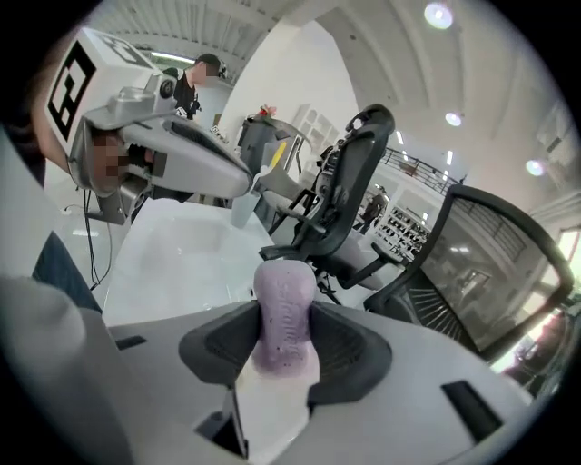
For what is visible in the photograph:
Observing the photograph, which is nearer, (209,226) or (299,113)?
(209,226)

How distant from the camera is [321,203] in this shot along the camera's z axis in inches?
27.00

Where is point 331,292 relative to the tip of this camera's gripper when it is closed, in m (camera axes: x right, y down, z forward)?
(0.245, 0.270, 0.592)

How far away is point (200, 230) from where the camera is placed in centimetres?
36.9

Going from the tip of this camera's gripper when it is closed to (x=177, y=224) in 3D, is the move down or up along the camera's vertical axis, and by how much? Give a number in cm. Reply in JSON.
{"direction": "up", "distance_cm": 8.0}

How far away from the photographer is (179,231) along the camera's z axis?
331 mm

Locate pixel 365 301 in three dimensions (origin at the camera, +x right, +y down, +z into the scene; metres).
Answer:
(0.339, 0.299, 0.521)

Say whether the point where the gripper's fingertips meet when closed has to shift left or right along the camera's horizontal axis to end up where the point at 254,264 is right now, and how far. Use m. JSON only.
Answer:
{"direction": "left", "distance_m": 0.088}

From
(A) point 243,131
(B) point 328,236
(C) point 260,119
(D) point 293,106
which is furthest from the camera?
(D) point 293,106

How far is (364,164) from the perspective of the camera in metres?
0.42

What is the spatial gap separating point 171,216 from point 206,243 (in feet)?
0.47

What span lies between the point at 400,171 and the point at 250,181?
20.857 ft

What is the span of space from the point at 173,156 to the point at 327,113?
3.12 meters

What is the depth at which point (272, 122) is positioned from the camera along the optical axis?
99.9 cm

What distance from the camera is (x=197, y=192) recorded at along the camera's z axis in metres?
0.09

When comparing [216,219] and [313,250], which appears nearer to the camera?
[216,219]

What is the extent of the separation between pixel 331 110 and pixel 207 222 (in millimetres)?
3093

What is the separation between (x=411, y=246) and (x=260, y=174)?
247.85 inches

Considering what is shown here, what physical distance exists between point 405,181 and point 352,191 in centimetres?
562.6

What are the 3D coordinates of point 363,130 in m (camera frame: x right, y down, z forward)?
(0.301, -0.415, 0.431)

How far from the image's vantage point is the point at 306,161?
141.3 cm

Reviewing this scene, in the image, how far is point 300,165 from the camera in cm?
138.0

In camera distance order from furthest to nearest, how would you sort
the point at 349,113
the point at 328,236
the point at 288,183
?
the point at 349,113
the point at 288,183
the point at 328,236

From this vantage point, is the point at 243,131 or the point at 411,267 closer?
the point at 411,267

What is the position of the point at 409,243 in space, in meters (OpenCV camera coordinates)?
(4.757, 0.386, 4.330)

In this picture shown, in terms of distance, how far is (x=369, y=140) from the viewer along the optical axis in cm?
41.3

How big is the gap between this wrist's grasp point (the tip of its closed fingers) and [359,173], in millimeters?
508
